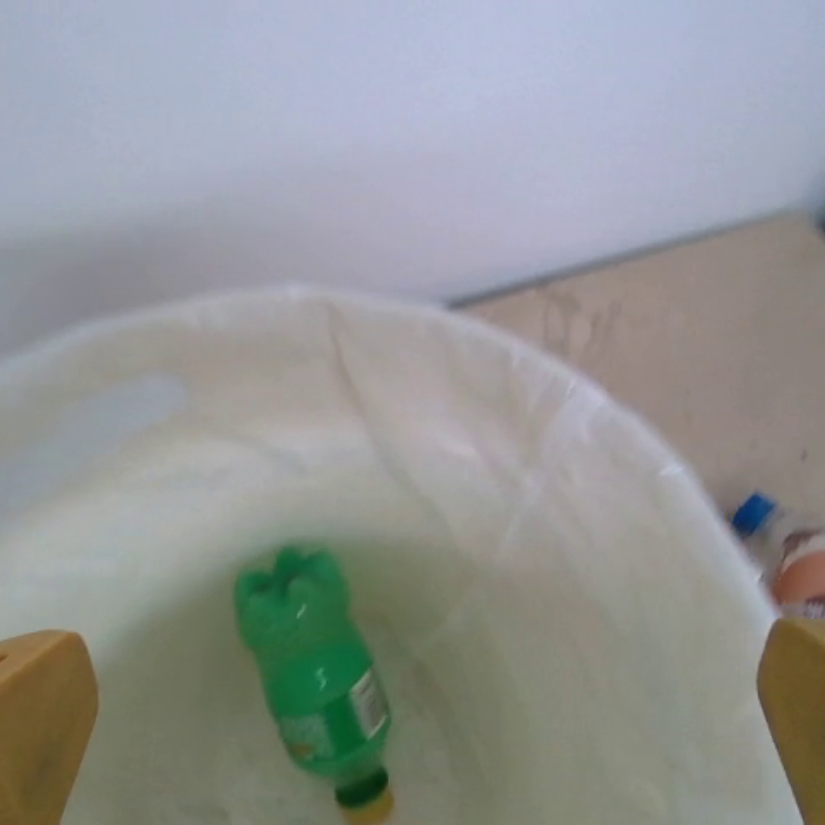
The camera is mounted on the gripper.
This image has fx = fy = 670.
the green bottle seen at 323,691 sideways distance from gripper = left 4 cm
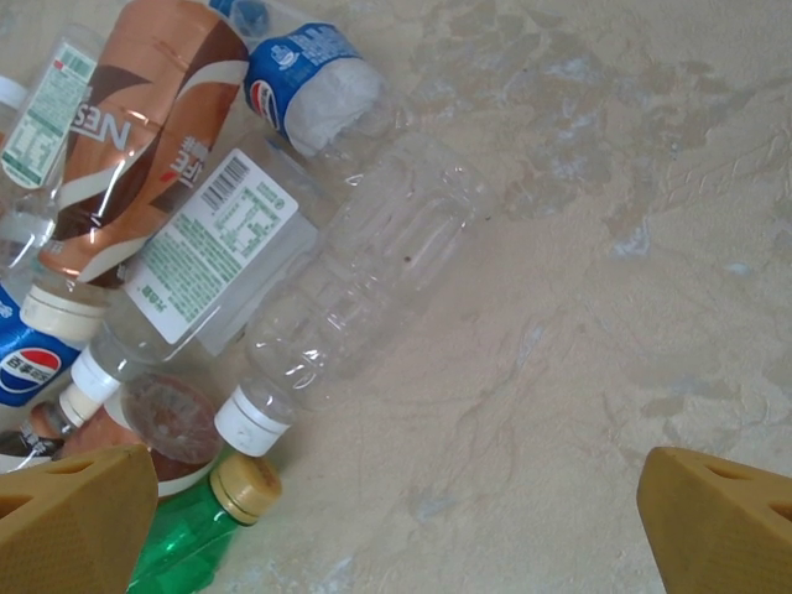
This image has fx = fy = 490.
the green bottle seen at 193,526 sideways distance from gripper = left 9 cm
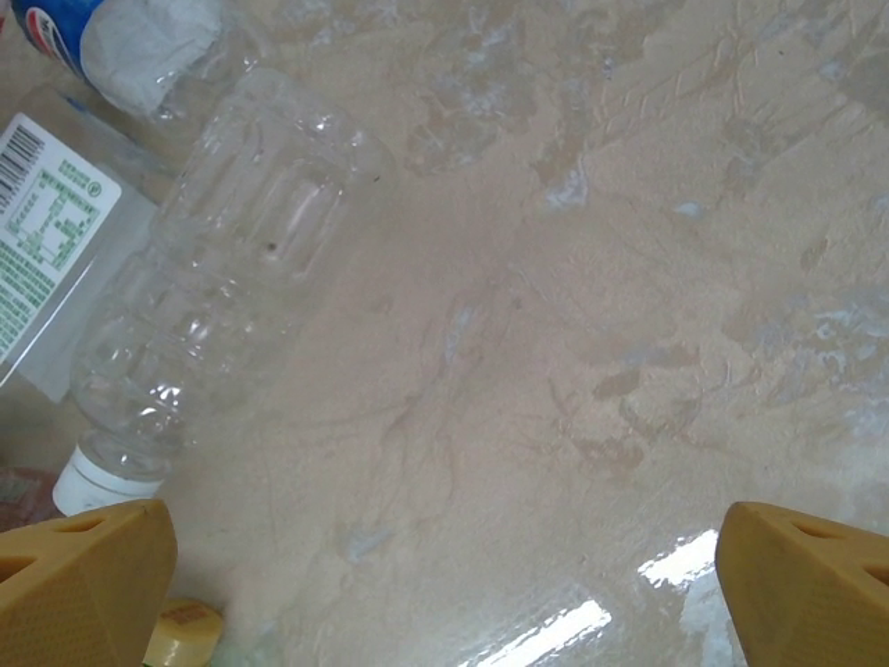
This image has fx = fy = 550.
the white cap seen at 85,487 sideways distance from gripper = left 12 cm
